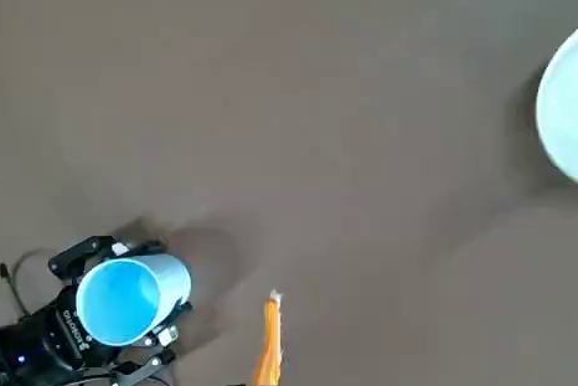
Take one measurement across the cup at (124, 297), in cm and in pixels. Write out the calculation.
True size ≈ 9.8 cm
Edge pixels: (84, 327), (178, 259)
Apparent size = sqrt((178 - 84)^2 + (327 - 259)^2) = 116 px
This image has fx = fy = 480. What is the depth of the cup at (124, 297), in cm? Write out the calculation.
Distance = focal length * true size / apparent size = 480 * 9.8 / 116 = 40.6 cm
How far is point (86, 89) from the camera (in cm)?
45.8
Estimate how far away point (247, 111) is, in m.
0.420
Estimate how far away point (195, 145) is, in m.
0.439
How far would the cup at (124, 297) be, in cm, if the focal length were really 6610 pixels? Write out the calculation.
Distance = focal length * true size / apparent size = 6610 * 9.8 / 116 = 558.4 cm
